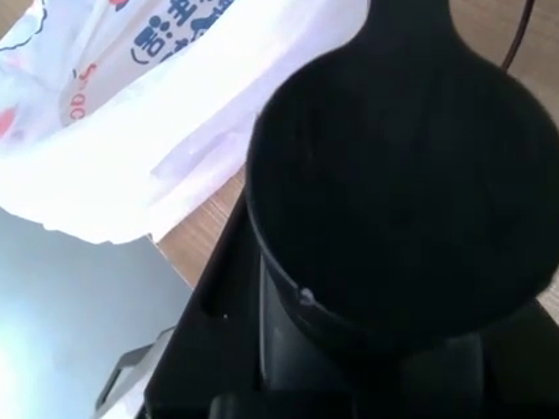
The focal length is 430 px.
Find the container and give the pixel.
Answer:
[412, 197]

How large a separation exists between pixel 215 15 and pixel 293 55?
0.379 feet

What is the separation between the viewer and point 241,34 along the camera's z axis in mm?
271

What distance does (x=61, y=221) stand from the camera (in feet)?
1.046

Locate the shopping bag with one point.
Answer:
[121,91]

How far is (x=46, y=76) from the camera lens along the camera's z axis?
32.3 cm

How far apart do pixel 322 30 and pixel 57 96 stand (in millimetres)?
206

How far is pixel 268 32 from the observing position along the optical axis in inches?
10.75

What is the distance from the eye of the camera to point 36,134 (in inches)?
12.97

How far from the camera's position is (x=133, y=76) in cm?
35.4

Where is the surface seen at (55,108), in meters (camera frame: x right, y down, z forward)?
(-0.171, -0.078, 0.332)

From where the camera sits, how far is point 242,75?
0.929ft

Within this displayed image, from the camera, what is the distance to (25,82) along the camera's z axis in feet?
1.048

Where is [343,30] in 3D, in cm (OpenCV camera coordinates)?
(4.4, -12.4, 29.1)

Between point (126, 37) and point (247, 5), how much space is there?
129 millimetres
